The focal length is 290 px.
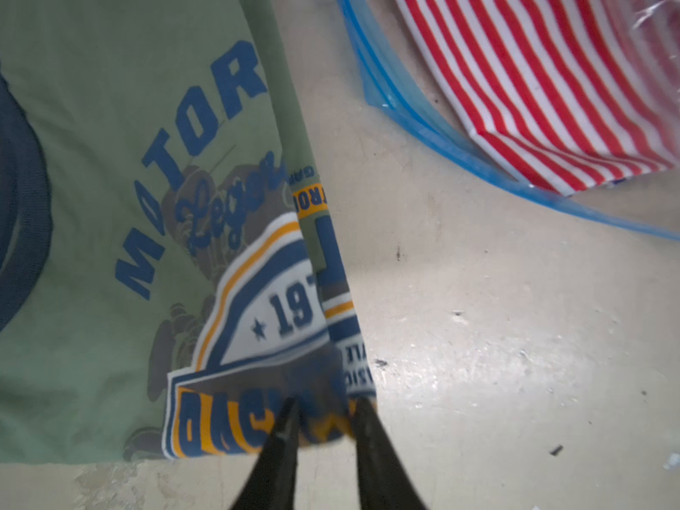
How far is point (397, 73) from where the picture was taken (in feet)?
0.538

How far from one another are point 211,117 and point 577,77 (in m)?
0.189

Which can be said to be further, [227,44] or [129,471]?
[129,471]

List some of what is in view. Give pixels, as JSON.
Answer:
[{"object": "printed badge", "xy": [267, 310]}]

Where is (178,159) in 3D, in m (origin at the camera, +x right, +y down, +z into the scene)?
(-0.089, -0.049, 0.152)

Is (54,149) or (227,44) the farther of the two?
(54,149)

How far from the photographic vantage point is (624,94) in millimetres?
148

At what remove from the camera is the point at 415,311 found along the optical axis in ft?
0.589

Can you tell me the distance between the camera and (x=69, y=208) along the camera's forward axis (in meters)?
0.176

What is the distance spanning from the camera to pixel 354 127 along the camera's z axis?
0.172 m

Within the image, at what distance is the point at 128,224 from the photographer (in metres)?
0.170

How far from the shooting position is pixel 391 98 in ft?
0.534

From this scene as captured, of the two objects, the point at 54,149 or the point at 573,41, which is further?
the point at 54,149

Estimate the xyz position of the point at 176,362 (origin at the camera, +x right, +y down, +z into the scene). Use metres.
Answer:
(-0.092, 0.056, 0.157)

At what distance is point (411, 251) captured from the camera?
0.176 m

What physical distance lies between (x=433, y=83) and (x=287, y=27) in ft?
0.307

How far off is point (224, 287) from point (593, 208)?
0.201m

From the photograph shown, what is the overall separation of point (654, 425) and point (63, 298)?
36.5cm
